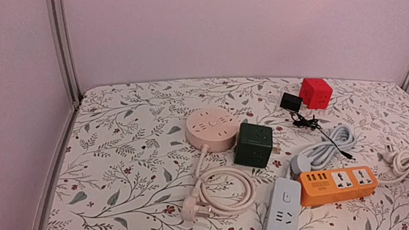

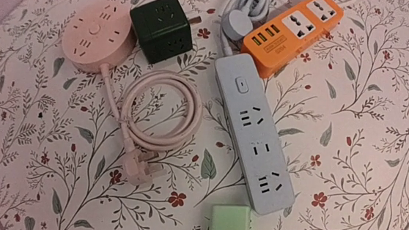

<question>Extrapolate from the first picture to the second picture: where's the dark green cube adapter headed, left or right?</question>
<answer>Left</answer>
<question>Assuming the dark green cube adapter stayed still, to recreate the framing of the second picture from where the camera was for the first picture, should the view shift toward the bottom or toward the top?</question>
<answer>Toward the bottom</answer>
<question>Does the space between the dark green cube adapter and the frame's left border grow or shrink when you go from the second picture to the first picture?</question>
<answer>Grow</answer>
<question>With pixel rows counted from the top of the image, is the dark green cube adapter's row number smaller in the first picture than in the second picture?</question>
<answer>No</answer>
